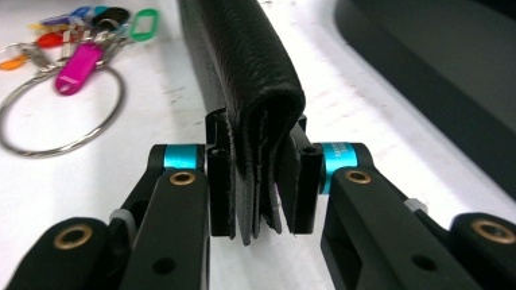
Guess the length of the pink tag. [centimeters] Number only.
5

Using depth, how far is the leather case at (247, 77) from the pink tag at (74, 73)? [centimeters] Number only.
18

